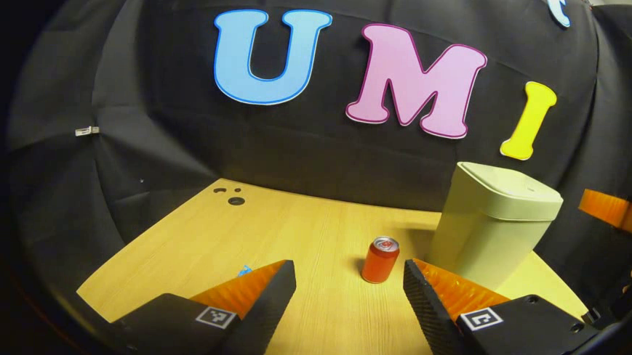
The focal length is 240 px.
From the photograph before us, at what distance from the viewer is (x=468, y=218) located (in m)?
0.35

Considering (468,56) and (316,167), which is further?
(316,167)

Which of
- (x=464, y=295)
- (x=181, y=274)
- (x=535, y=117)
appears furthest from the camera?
(x=535, y=117)

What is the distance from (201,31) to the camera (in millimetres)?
497

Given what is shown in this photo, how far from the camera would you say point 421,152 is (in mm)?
608

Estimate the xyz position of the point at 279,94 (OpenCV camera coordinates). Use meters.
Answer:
(-0.102, -0.246, 0.576)

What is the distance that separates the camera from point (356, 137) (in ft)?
2.06

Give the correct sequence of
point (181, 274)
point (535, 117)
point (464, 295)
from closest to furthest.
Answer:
point (464, 295) < point (181, 274) < point (535, 117)

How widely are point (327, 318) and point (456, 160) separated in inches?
22.64

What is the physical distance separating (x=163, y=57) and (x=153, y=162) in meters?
0.40

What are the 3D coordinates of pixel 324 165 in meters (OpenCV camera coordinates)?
(0.026, -0.039, 0.695)

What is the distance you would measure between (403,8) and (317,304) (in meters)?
0.80

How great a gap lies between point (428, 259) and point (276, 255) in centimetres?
37.4

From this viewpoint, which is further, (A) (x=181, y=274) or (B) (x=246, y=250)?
(B) (x=246, y=250)

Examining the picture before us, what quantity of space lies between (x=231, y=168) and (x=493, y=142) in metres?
0.83

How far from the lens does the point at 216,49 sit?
52.2 centimetres

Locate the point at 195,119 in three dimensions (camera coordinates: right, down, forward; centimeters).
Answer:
(-39.1, -19.8, 65.1)

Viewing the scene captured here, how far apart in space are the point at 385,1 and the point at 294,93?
380 mm

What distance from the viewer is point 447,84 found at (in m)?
0.49

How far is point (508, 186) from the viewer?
27.5 centimetres

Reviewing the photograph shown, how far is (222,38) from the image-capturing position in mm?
504

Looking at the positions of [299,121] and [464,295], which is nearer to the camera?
[464,295]

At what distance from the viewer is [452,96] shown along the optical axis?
50.5 centimetres
